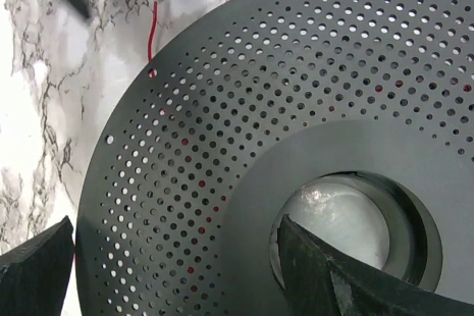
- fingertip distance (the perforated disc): 3 inches
